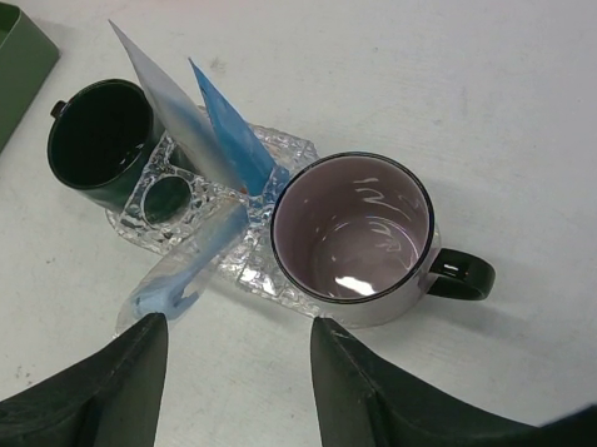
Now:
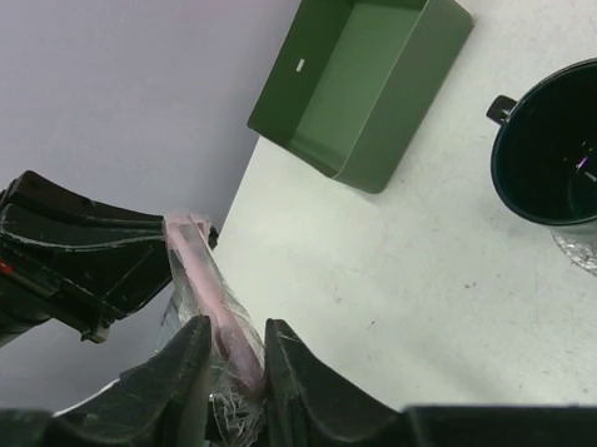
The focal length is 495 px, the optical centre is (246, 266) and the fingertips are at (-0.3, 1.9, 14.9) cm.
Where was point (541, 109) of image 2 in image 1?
[84, 113]
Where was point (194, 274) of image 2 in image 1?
out of view
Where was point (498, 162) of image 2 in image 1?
[52, 146]
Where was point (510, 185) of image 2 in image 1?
[61, 165]
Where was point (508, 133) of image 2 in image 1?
[60, 125]
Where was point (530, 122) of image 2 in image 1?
[76, 120]
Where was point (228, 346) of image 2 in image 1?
out of view
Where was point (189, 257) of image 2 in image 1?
out of view
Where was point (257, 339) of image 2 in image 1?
out of view
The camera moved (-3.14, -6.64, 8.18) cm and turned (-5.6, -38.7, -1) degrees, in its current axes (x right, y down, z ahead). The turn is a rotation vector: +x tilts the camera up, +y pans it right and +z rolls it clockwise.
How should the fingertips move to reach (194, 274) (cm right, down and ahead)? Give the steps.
Match in image 1: out of view, so can't triangulate
Estimated depth ~ 19.9 cm
Right of the camera = (x - centre x) * depth / focal length = (194 - 246) * 19.9 / 495 = -2.1 cm
Down from the camera = (y - centre y) * depth / focal length = (274 - 266) * 19.9 / 495 = 0.3 cm
Offset = (right, down, depth) - fingertips = (-2.1, 0.3, 19.9) - (-0.3, 1.9, 14.9) = (-1.8, -1.6, 5.0) cm
Between the fingers? no
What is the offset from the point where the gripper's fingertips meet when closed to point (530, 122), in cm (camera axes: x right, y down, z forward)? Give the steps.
Match in image 1: (76, 120)
Lens distortion: small
Corrected for the turn = (76, 120) rotated by (5.6, 38.7, 1) degrees = (427, 63)
Disparity in x = 427 - 530 = -103 px
Pixels from centre = 427 - 246 = 181 px
Depth = (focal length * move right - pixels from centre * move ahead) / disparity = (495 * (-3.14) - 181 * 8.18) / (-103) = (-1554.3 - 1480.58) / (-103) = -3034.88 / (-103) = 29.5 cm
Right of the camera ~ 17.2 cm
Down from the camera ~ -8.7 cm
Offset = (right, down, depth) - fingertips = (17.2, -8.7, 29.5) - (-0.3, 1.9, 14.9) = (17.5, -10.6, 14.6) cm
Between the fingers? no
